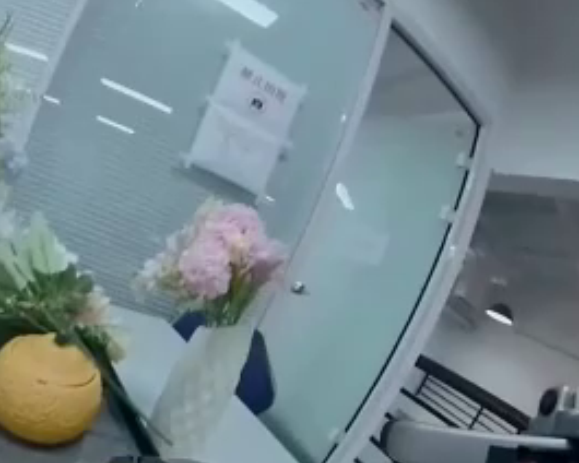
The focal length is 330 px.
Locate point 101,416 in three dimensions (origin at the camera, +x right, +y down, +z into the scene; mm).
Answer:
(-161, 172, 238)

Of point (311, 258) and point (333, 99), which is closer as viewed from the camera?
point (333, 99)

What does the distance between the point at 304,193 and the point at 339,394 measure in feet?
4.049

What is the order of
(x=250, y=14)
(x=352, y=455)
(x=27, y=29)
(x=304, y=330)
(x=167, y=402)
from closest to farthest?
(x=167, y=402) < (x=27, y=29) < (x=250, y=14) < (x=352, y=455) < (x=304, y=330)

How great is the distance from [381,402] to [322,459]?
19.39 inches

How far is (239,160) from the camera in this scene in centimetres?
123.6

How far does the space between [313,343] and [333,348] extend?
13.2 centimetres

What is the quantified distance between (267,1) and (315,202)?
2.686ft

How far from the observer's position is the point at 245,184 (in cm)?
126.5

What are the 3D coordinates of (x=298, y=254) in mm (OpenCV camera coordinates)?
(38, 95, 1458)

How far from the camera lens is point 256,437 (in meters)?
0.499

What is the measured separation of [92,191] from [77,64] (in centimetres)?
43.5

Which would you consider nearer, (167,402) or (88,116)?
(167,402)

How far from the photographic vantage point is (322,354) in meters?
2.078

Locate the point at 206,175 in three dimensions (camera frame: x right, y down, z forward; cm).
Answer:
(-28.3, -20.5, 118.2)

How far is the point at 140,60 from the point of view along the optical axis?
3.322 feet

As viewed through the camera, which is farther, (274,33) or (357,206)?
(357,206)

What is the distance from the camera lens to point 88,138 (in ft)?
3.066

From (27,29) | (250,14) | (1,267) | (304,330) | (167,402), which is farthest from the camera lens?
(304,330)

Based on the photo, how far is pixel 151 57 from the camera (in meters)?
1.032

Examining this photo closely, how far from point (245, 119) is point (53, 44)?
0.711 metres

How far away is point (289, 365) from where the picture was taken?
2143 mm

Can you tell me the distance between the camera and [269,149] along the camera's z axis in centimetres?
130.5
